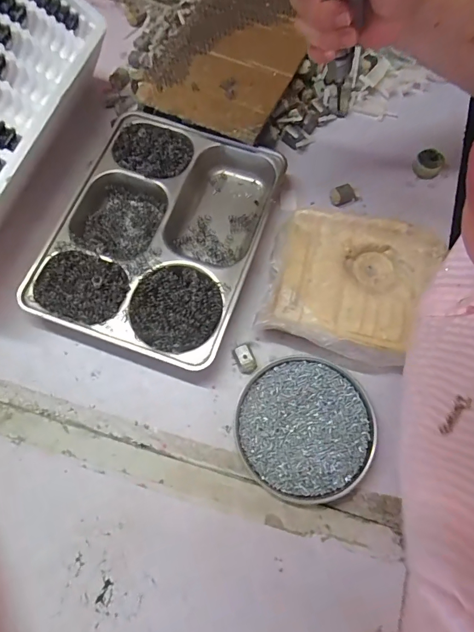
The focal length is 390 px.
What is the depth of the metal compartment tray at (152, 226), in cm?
45.2
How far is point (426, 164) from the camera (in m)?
0.49
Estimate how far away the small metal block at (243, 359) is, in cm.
42.3
